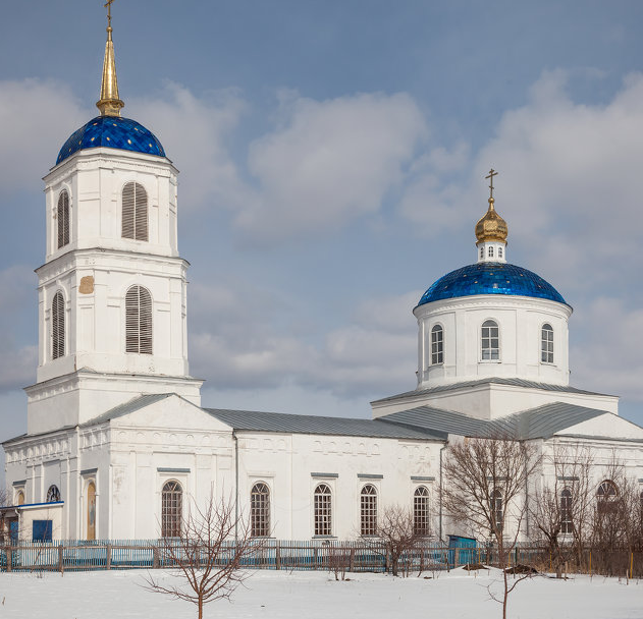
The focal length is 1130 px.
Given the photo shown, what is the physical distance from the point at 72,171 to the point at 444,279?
2005cm

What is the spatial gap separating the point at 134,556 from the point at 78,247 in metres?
12.7

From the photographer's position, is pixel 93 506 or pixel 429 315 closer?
pixel 93 506

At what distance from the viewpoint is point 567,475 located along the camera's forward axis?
155 feet

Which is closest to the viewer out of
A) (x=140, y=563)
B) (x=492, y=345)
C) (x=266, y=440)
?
(x=140, y=563)

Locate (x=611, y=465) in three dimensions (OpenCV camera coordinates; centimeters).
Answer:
(1262, 680, 4866)

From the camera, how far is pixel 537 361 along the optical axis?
5398 centimetres

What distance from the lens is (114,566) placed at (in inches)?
1438

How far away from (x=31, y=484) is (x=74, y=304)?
762 cm

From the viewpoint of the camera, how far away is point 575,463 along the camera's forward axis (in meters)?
46.9

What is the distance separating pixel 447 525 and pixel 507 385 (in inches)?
305

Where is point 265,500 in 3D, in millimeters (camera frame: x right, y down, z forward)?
(-2190, 7467, 43961)

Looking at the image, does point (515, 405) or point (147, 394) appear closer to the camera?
point (147, 394)

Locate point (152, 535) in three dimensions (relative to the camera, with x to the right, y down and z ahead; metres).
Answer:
(-6.06, 8.08, 40.33)

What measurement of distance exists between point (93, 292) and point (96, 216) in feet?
10.2

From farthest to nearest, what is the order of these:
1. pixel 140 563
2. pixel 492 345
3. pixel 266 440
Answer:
1. pixel 492 345
2. pixel 266 440
3. pixel 140 563

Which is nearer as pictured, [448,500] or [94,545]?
[94,545]

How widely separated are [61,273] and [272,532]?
13.2 m

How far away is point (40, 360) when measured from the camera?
46.2m

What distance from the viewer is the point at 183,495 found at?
137ft

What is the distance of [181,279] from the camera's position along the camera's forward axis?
45168 mm

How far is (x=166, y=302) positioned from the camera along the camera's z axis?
44.6 meters

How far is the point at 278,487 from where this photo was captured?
44.2 m
